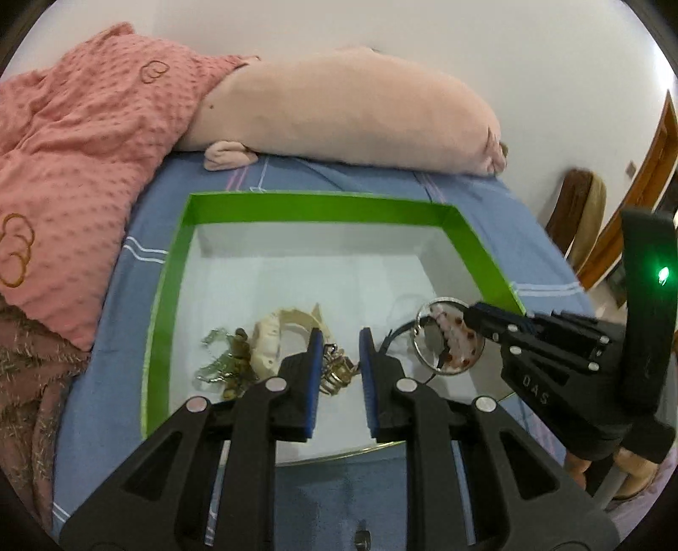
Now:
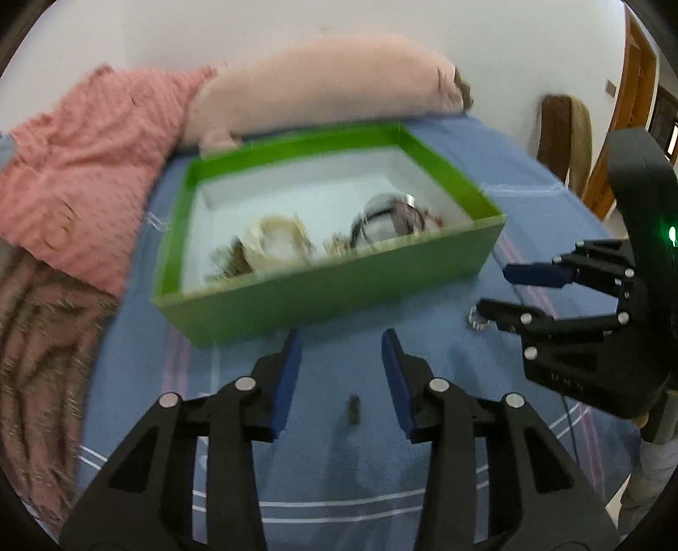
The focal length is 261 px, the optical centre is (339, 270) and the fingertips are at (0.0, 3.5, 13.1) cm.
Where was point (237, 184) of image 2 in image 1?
[244, 232]
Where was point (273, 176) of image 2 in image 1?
[292, 233]
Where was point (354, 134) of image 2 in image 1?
[396, 203]
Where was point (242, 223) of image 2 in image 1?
[245, 290]
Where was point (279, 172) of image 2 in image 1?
[301, 230]
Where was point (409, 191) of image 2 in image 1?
[441, 283]
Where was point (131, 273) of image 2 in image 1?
[100, 323]
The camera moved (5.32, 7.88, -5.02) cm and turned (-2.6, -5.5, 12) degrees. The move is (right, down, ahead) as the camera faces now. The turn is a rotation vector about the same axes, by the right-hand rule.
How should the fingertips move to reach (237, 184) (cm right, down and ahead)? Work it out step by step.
Same point in image 1: (244, 232)
Lens distortion: too large to triangulate
Estimated depth ≈ 29.8 cm
Right of the camera ≈ -12.9 cm
Down from the camera ≈ -10.8 cm
From the fingertips = (right, down, depth) - fingertips = (-12.9, -10.8, 29.8) - (0.0, 3.5, 13.1) = (-12.9, -14.3, 16.7) cm
Between the fingers? no
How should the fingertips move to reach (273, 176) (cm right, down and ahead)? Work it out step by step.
Same point in image 1: (292, 233)
Lens distortion: too large to triangulate
Estimated depth ≈ 30.6 cm
Right of the camera ≈ -8.3 cm
Down from the camera ≈ -11.8 cm
From the fingertips = (right, down, depth) - fingertips = (-8.3, -11.8, 30.6) - (0.0, 3.5, 13.1) = (-8.3, -15.3, 17.5) cm
Between the fingers? no
